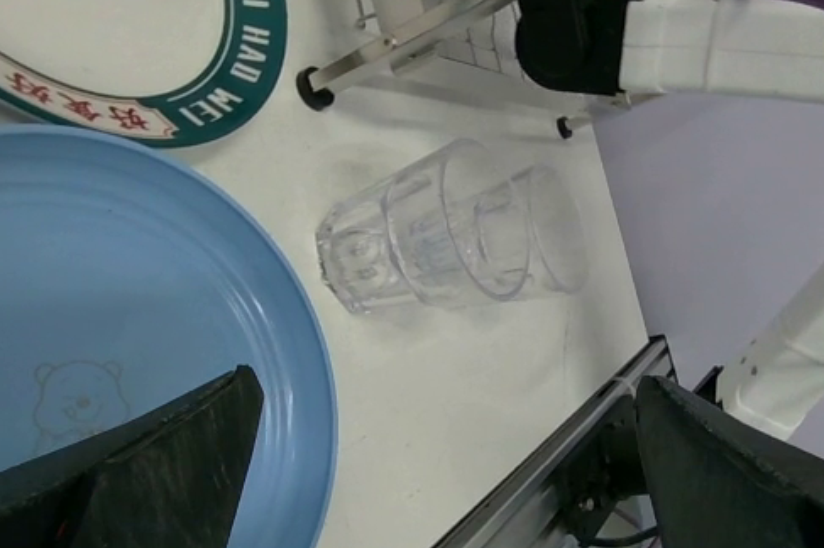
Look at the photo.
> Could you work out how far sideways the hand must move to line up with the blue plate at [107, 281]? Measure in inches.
left: 5.2in
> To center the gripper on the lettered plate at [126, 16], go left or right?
left
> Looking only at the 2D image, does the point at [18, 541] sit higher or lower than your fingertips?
lower
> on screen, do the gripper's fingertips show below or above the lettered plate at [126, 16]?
below
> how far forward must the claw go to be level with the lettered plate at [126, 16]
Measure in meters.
approximately 0.190m
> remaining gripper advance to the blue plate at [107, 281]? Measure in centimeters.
approximately 8.2cm
